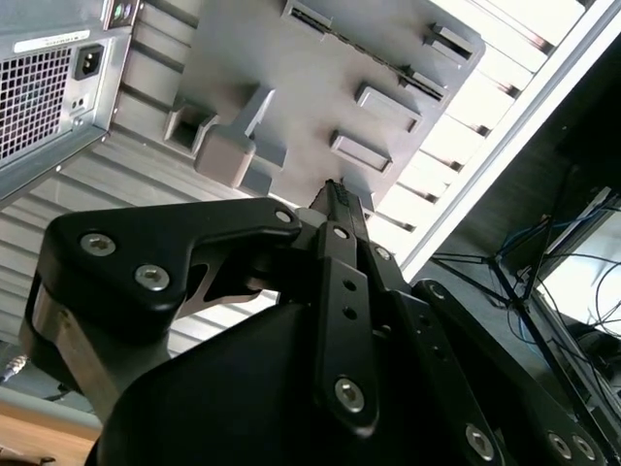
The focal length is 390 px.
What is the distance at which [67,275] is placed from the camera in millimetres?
71

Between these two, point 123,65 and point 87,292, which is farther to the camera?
point 123,65

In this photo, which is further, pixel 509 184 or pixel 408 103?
pixel 509 184

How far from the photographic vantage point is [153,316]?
71 millimetres

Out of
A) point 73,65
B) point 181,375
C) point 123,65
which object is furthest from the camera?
point 123,65

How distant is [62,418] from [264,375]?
100.0 centimetres

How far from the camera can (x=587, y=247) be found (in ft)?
4.043

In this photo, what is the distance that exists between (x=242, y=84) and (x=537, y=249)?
1277 mm

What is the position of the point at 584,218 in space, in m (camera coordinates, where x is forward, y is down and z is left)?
(1.067, -0.030, -0.772)

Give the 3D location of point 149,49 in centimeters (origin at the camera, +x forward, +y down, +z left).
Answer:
(32.7, -15.5, 13.7)

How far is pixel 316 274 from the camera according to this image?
0.329 feet

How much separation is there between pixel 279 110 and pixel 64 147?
178mm

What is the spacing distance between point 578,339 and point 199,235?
70.16 inches

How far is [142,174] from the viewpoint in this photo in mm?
389

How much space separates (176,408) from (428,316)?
65 millimetres

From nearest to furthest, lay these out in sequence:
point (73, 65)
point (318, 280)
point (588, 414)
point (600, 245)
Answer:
point (318, 280) < point (73, 65) < point (588, 414) < point (600, 245)

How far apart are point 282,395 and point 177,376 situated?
1.9 cm

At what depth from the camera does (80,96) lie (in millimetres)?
310

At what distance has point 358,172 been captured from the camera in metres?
0.372

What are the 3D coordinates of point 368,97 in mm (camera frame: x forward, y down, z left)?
(324, -111, -50)

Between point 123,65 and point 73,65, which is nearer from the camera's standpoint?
point 73,65

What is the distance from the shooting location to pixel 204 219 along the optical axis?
0.099m

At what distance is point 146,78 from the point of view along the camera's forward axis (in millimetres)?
339
